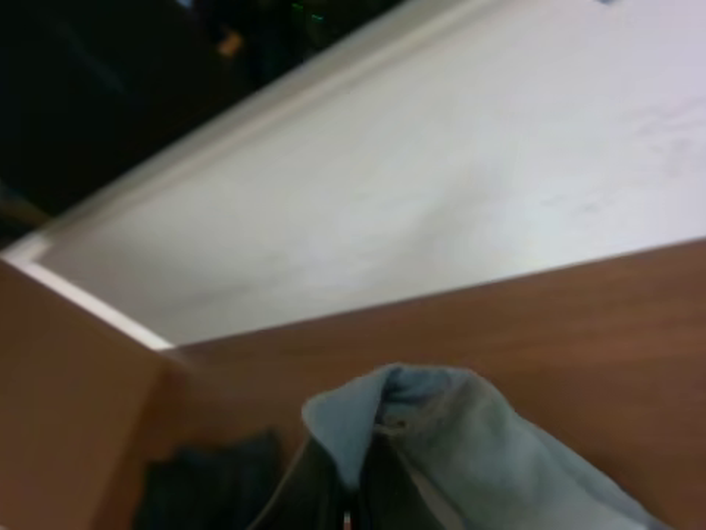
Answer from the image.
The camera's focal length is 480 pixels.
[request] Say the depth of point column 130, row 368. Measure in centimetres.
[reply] Approximately 106.4 cm.
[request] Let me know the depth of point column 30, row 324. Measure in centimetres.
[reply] 90.9 cm from the camera.
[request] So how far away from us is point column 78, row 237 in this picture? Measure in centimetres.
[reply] That's 83.4 cm.
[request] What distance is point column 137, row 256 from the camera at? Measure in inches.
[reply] Roughly 33.5 in.
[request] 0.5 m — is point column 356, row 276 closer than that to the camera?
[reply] No.
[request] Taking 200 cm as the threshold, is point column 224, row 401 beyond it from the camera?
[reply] No.
